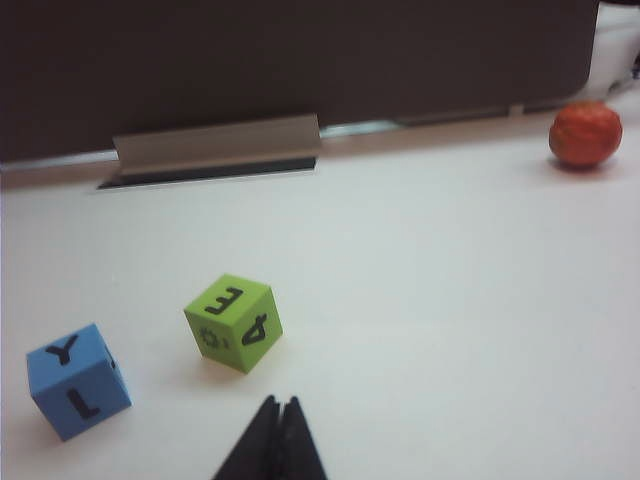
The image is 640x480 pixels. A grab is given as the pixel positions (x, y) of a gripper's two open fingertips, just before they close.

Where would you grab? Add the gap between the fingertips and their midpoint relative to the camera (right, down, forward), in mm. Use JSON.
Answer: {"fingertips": [[183, 343], [286, 306]], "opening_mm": 88, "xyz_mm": [-74, 72, 378]}

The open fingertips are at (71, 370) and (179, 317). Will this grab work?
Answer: No

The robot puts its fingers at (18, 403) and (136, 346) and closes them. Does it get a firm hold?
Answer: Yes

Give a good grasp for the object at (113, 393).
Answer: [[31, 410], [130, 359]]

